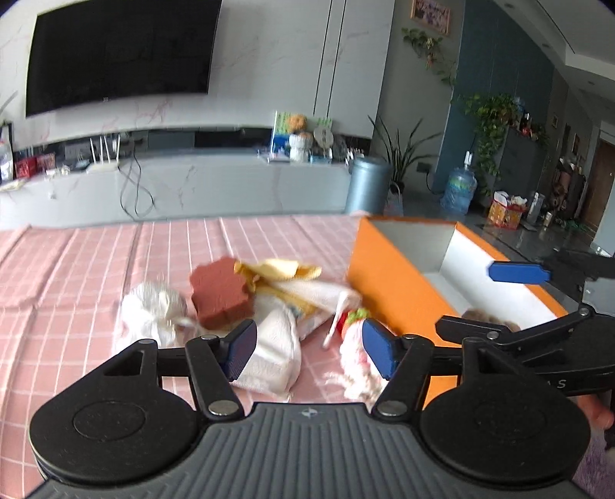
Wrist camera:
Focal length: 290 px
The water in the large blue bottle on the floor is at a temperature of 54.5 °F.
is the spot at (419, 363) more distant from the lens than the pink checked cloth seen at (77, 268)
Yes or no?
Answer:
no
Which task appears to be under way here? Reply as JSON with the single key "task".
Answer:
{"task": "picking up items from the table, possibly to put them in the open box"}
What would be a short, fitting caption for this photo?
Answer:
Gripper facing a cluttered table
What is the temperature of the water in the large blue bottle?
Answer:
The water in the large blue bottle is at 54.5 °F.
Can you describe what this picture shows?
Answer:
A black gripper reaches over a pink checked tablecloth with a pile of bags and other items beside an open orange box, in a room with a large wall-mounted screen.
